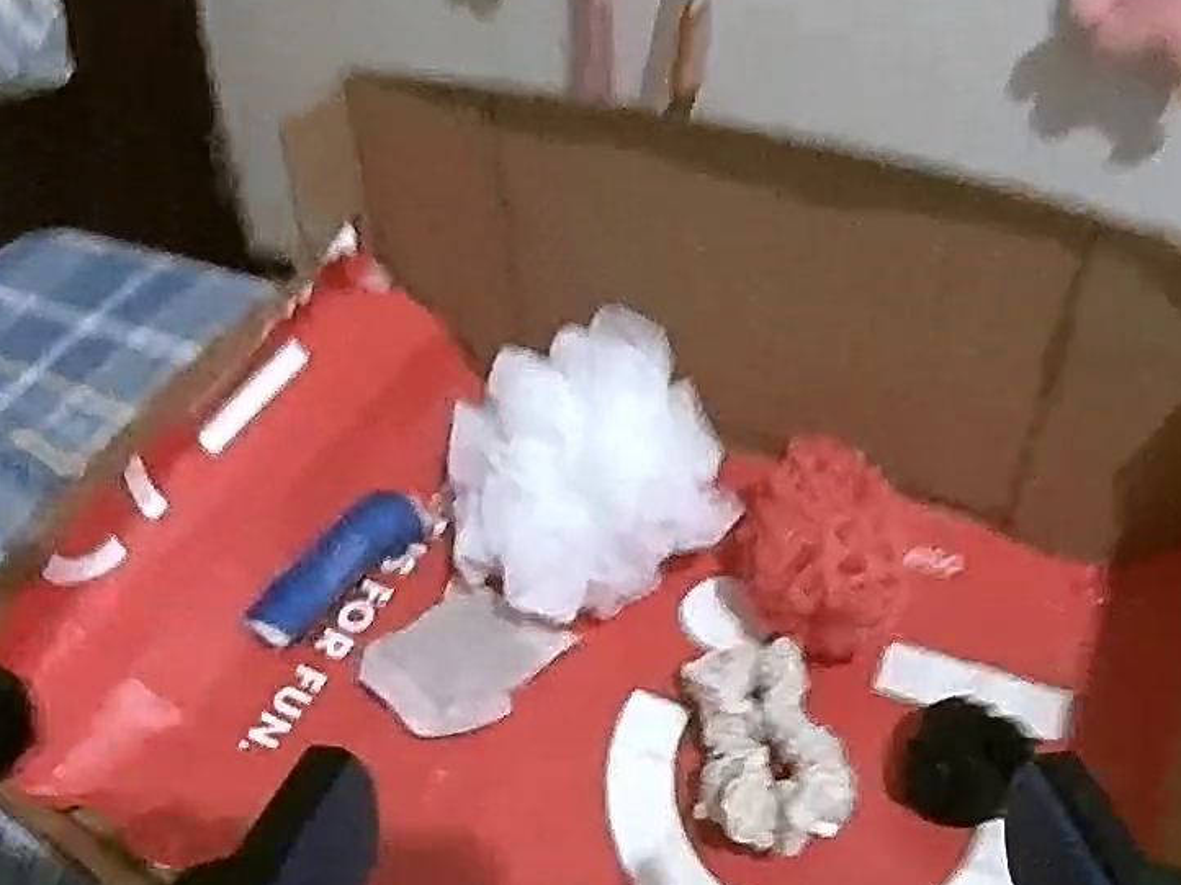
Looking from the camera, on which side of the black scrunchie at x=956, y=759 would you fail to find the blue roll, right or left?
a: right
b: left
a
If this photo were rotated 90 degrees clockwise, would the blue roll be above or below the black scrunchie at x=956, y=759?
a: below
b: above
b
